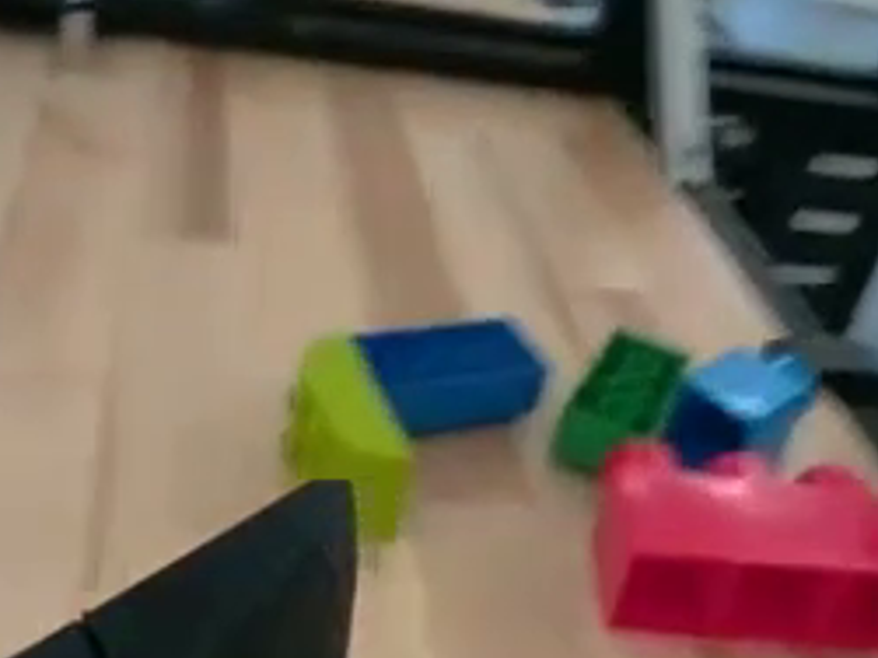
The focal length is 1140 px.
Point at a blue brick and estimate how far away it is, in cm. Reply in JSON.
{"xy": [459, 372], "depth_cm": 37.8}
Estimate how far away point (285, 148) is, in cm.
54.2
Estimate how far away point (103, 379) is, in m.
0.37
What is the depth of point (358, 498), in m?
0.33
